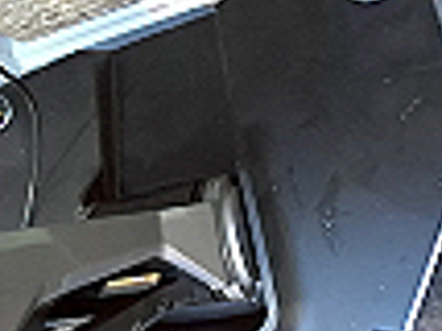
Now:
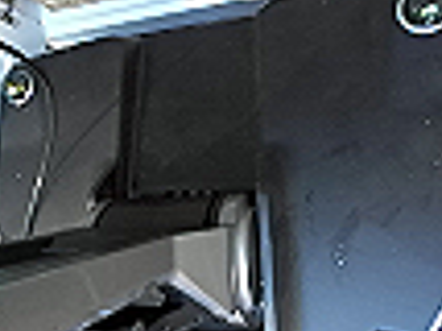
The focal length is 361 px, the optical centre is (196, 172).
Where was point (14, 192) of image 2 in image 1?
[5, 214]
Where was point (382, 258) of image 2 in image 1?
[367, 216]
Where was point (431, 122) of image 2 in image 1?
[391, 80]
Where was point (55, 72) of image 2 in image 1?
[31, 93]
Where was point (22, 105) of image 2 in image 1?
[2, 130]
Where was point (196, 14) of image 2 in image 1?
[161, 25]
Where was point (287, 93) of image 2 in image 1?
[253, 76]
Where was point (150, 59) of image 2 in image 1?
[122, 69]
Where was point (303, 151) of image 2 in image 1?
[277, 127]
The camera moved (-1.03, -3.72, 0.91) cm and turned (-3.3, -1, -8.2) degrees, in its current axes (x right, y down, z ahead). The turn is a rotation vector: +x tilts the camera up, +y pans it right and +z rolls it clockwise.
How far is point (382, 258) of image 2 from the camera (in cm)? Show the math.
Same point in image 1: (367, 216)
Lens distortion: small
Corrected for the turn = (367, 216) rotated by (3.3, 1, 8.2) degrees = (367, 220)
Parallax in y = 220 - 258 = -38 px
Pixels from centre = 220 - 172 = 48 px
Depth = (focal length * move down - pixels from centre * move ahead) / parallax = (361 * (-3.72) - 48 * 0.91) / (-38) = (-1342.92 - 43.68) / (-38) = -1386.6 / (-38) = 36.5 cm
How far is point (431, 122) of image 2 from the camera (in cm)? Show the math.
Same point in image 1: (391, 80)
Lens distortion: small
Corrected for the turn = (391, 80) rotated by (3.3, 1, 8.2) degrees = (415, 87)
Parallax in y = 87 - 122 = -35 px
Pixels from centre = 87 - 172 = -85 px
Depth = (focal length * move down - pixels from centre * move ahead) / parallax = (361 * (-3.72) - (-85) * 0.91) / (-35) = (-1342.92 - (-77.35)) / (-35) = -1265.57 / (-35) = 36.2 cm
